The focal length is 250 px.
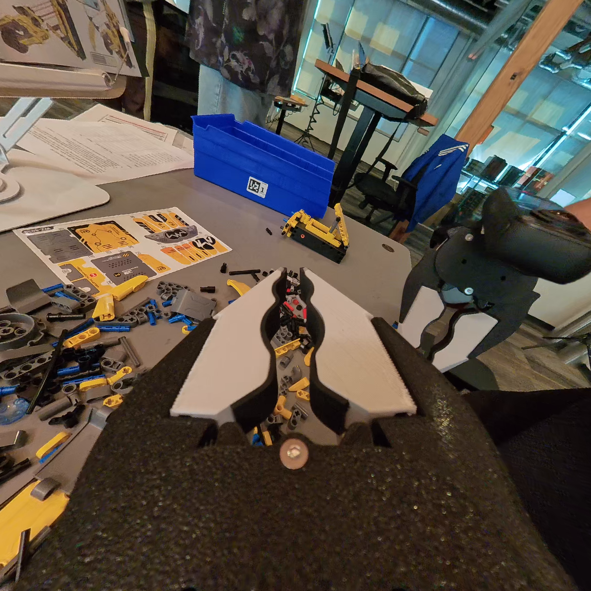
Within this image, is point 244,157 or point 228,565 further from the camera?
point 244,157

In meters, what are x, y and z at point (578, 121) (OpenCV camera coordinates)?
(4.839, -2.980, 4.244)

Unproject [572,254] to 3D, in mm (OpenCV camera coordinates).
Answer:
(133, -20, 119)

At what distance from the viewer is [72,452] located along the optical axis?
0.149 m

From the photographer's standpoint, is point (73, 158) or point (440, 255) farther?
point (73, 158)

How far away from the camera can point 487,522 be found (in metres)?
0.043

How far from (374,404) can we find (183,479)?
0.047 meters

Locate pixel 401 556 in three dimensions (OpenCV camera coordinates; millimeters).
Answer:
(17, 41, 39)

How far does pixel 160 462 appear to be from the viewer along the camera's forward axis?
5.4cm

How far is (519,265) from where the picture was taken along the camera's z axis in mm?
132

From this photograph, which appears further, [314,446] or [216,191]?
[216,191]

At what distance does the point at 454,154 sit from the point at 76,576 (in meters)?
2.516

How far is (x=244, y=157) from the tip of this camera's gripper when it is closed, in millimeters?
415

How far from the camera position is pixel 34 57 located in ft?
0.686

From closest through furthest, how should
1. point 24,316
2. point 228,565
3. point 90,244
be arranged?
point 228,565, point 24,316, point 90,244

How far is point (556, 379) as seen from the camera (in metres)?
1.965

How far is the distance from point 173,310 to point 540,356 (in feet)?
9.837

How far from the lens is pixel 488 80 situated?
3.906 metres

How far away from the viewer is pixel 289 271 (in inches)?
15.09

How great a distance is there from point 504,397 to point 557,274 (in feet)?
0.995

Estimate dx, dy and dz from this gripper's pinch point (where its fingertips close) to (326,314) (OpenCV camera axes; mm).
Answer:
(12, 22, -55)

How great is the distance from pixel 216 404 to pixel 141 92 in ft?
7.111

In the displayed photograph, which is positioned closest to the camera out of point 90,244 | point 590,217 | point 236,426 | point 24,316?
point 236,426

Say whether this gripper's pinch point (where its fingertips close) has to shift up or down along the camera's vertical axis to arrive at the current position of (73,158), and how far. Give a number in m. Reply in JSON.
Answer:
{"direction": "up", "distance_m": 0.204}

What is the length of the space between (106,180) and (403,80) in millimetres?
1642

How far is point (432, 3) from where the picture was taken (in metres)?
4.324

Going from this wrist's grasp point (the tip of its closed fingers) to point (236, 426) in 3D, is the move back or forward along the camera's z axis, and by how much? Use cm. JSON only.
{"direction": "back", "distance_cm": 9.3}
